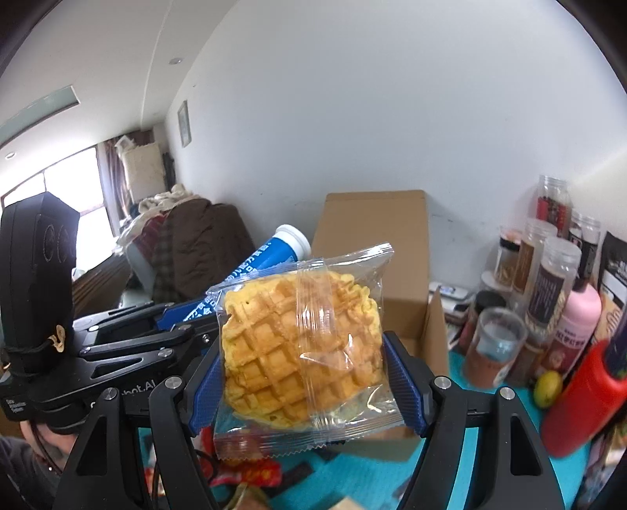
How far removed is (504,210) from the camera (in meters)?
0.326

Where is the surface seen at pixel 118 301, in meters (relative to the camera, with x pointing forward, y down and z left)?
(0.986, 0.179, 1.012)

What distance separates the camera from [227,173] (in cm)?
117.8

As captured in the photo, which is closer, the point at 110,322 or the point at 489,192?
the point at 110,322

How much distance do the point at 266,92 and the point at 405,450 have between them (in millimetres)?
1001

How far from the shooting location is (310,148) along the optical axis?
0.660m

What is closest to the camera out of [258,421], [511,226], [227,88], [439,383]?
[439,383]

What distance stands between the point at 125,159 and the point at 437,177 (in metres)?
3.054

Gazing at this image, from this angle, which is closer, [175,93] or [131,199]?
[175,93]

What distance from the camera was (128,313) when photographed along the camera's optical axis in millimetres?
134

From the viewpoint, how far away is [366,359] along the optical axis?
9.4 centimetres

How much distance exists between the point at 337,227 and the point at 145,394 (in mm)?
454

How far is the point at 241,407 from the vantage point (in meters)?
0.089

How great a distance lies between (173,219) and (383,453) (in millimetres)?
843

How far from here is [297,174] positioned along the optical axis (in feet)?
2.469

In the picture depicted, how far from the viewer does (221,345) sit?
9.5 centimetres

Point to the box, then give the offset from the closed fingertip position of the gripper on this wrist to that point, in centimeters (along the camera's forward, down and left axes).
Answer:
(385, 225), offset (31.7, -11.8, -14.8)

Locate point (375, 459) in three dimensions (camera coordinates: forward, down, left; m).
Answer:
(0.217, 0.234, -0.081)
